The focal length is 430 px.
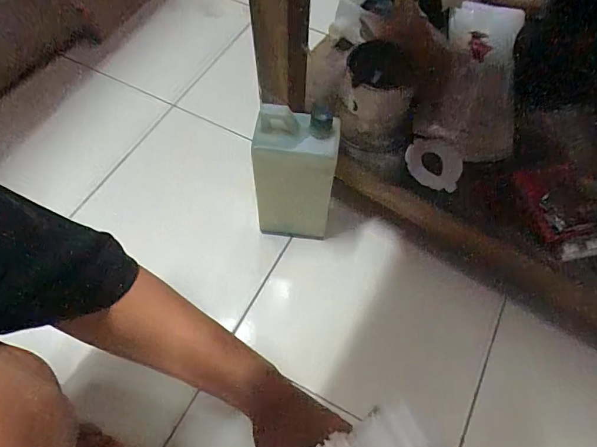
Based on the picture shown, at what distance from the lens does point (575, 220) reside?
1.574 feet

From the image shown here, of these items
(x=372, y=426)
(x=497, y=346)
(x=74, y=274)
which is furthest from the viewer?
(x=497, y=346)

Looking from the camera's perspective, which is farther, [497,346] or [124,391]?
[497,346]

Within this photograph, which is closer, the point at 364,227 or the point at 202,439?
the point at 202,439

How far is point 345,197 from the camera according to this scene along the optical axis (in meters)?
0.584

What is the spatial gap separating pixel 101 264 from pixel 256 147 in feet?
0.642

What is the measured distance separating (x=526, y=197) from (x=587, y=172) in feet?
0.210

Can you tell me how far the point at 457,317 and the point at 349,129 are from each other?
310mm

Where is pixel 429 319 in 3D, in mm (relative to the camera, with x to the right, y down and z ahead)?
(194, 142, 630)

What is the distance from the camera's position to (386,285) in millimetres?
642

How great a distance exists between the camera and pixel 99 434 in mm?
486

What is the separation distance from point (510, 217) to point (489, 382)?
25.0 centimetres

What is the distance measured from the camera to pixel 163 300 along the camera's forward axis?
14.59 inches

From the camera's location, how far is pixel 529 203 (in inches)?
19.35

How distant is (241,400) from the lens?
1.130 ft

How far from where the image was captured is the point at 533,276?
535 millimetres

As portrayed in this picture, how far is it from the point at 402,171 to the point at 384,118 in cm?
7.8

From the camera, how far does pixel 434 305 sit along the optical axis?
24.45 inches

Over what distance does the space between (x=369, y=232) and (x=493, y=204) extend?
0.549 ft

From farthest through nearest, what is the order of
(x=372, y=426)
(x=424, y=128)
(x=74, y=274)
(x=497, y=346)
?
1. (x=497, y=346)
2. (x=424, y=128)
3. (x=74, y=274)
4. (x=372, y=426)

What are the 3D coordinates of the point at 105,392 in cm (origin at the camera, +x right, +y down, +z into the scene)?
(-22.6, 19.9, 50.2)

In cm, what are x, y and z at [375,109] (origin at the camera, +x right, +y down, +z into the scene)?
(8.6, -12.8, 47.6)
